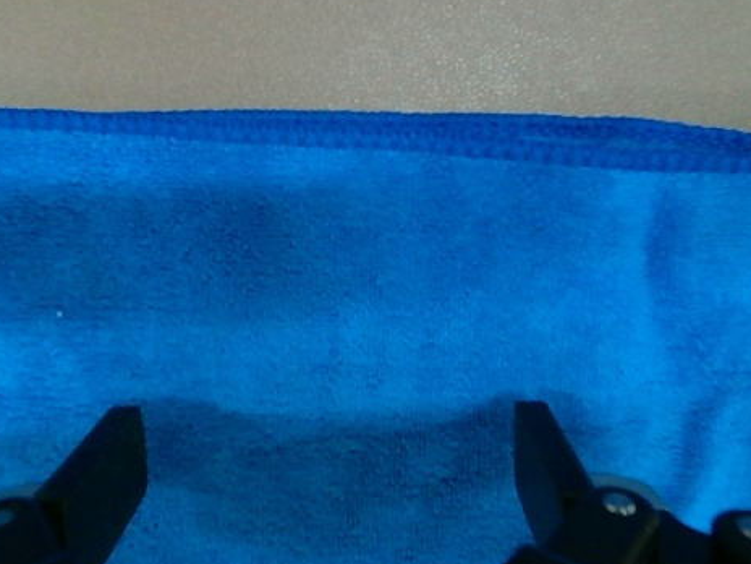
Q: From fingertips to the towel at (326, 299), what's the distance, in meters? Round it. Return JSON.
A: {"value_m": 0.04}
